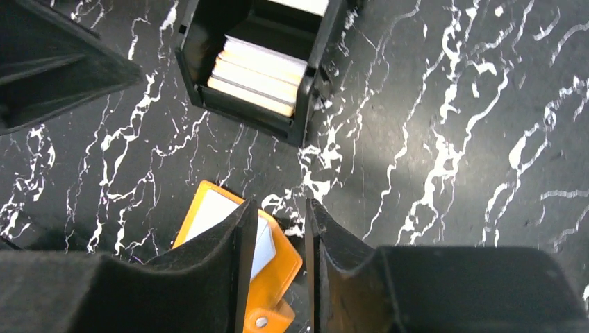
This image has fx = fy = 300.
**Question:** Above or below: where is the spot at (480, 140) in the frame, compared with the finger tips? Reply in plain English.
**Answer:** The spot at (480, 140) appears above the finger tips in the frame.

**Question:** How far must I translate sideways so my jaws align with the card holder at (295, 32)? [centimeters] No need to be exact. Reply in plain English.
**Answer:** About 1 centimeter right.

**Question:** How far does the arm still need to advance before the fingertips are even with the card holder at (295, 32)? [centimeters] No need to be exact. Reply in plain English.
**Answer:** Something like 19 centimeters.

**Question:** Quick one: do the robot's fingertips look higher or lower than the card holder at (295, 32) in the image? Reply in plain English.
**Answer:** The robot's fingertips are lower in the image.

